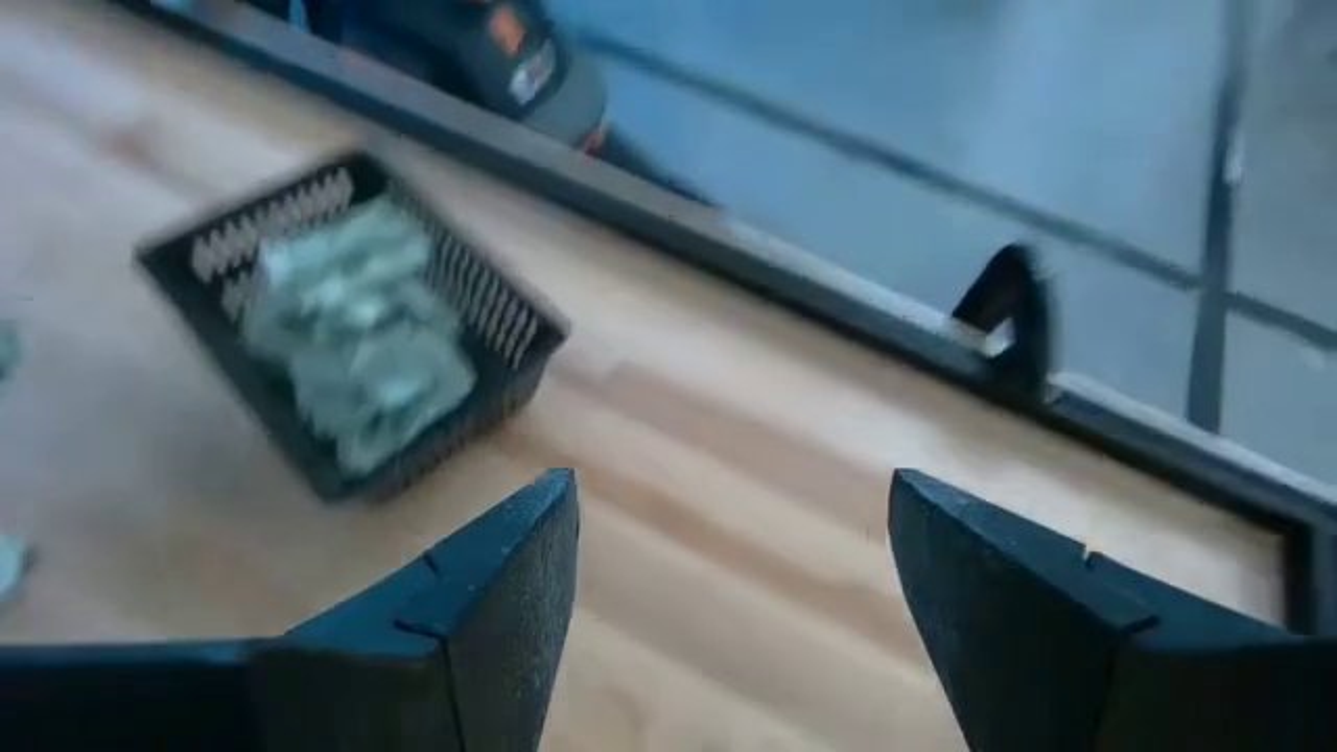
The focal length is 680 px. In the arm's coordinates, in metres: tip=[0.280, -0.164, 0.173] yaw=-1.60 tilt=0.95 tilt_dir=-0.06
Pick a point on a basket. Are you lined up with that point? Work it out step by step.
Basket: at (197, 262)
Spot straight below the gripper: (688, 688)
Error right in the image: about -0.221 m
Error up in the image: about 0.164 m
Image right, in the arm's axes = (cos(yaw), sin(yaw)) = (cos(-1.60), sin(-1.60)) = (-0.029, -1.000)
Image up, in the arm's axes = (-sin(yaw), cos(yaw)) = (1.000, -0.029)
Move = error right * image right + error up * image up = -0.221 * (-0.029, -1.000) + 0.164 * (1.000, -0.029) = (0.170, 0.216) m
Goal = tip + move = (0.280, -0.164) + (0.170, 0.216) = (0.450, 0.052) m
Length of the move = sqrt(0.170^2 + 0.216^2) = 0.275 m
Lined up (within 0.02 m)? 0.275 >= 0.02, so no
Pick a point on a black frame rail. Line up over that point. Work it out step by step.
Black frame rail: at (1279, 500)
Spot straight below the gripper: (688, 688)
Error right in the image: about 0.285 m
Error up in the image: about 0.085 m
Image right, in the arm's axes = (cos(yaw), sin(yaw)) = (cos(-1.60), sin(-1.60)) = (-0.029, -1.000)
Image up, in the arm's axes = (-sin(yaw), cos(yaw)) = (1.000, -0.029)
Move = error right * image right + error up * image up = 0.285 * (-0.029, -1.000) + 0.085 * (1.000, -0.029) = (0.077, -0.287) m
Goal = tip + move = (0.280, -0.164) + (0.077, -0.287) = (0.357, -0.451) m
Length of the move = sqrt(0.077^2 + (-0.287)^2) = 0.297 m
Lined up to begin with (within 0.02 m)? 0.297 >= 0.02, so no
